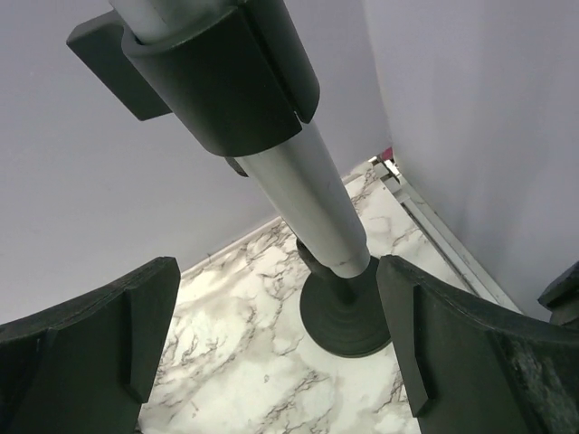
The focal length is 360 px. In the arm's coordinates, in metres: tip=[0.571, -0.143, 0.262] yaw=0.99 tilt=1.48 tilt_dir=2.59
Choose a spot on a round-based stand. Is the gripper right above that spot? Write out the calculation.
Round-based stand: pixel (342, 314)
Spot straight below the gripper: (375, 374)
Offset right in the picture ≈ -0.023 m
Offset up in the picture ≈ 0.057 m
Picture right, in the arm's axes = (cos(yaw), sin(yaw)) = (cos(0.99), sin(0.99)) = (0.549, 0.836)
Picture up, in the arm's axes = (-sin(yaw), cos(yaw)) = (-0.836, 0.549)
Move = offset right × picture right + offset up × picture up = -0.023 × (0.549, 0.836) + 0.057 × (-0.836, 0.549) = (-0.060, 0.012) m
Goal = tip + move = (0.571, -0.143) + (-0.060, 0.012) = (0.511, -0.131) m
Length of the move = √((-0.060)² + 0.012²) = 0.061 m
Lined up (within 0.02 m)? 0.061 ≥ 0.02, so no
